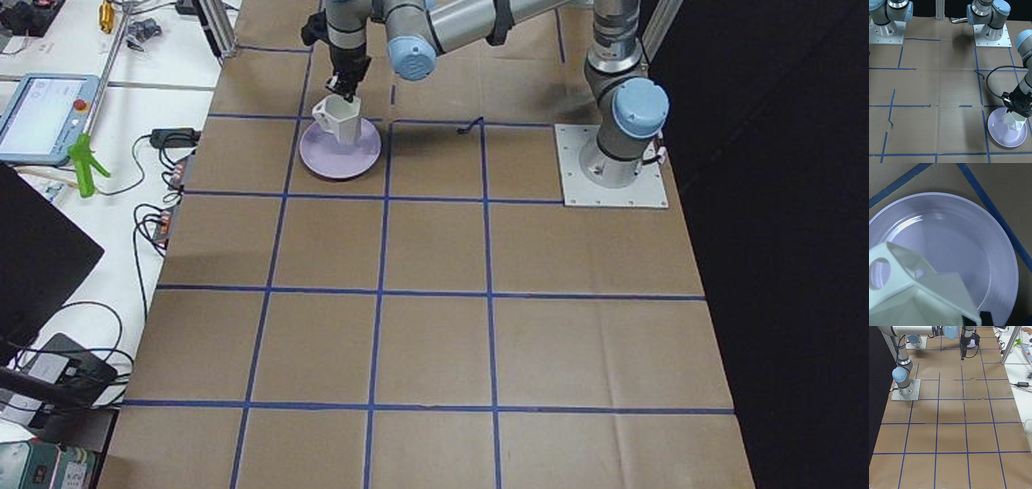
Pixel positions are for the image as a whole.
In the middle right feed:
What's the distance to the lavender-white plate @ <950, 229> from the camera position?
29.3 centimetres

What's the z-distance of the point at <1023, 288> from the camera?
29.4 centimetres

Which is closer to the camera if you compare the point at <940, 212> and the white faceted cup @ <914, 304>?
the white faceted cup @ <914, 304>

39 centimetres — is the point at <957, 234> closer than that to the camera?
yes

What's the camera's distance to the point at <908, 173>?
29.4 centimetres

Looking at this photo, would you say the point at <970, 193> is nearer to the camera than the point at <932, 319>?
no

